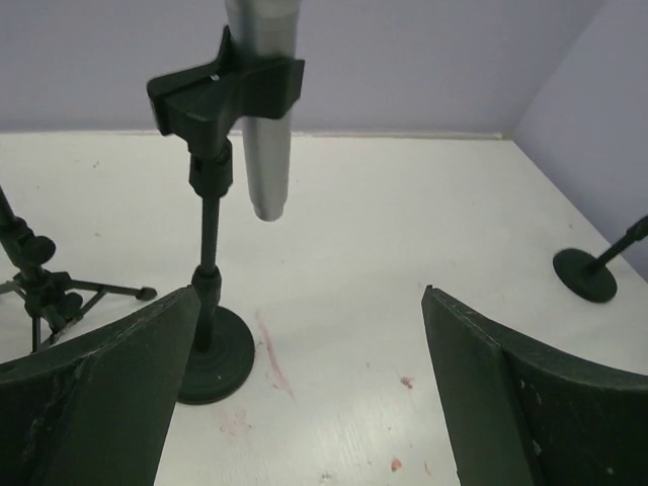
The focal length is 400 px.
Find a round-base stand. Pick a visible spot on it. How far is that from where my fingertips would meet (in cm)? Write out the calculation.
Where the fingertips would meet: at (309, 297), depth ~ 14.9 cm
Round-base stand: at (217, 372), depth ~ 39.8 cm
Forward = object depth - fingertip depth = 39.8 - 14.9 = 24.9 cm
Right of the fingertips ~ -10.4 cm
Down from the fingertips ~ 10.6 cm
Straight-line distance = sqrt(forward**2 + right**2 + down**2) = sqrt(24.9**2 + (-10.4)**2 + 10.6**2) = 29.0 cm
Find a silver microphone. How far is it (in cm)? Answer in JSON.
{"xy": [261, 24], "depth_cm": 18.9}
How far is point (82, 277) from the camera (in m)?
0.440
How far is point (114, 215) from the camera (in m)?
0.506
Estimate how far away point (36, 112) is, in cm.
55.5
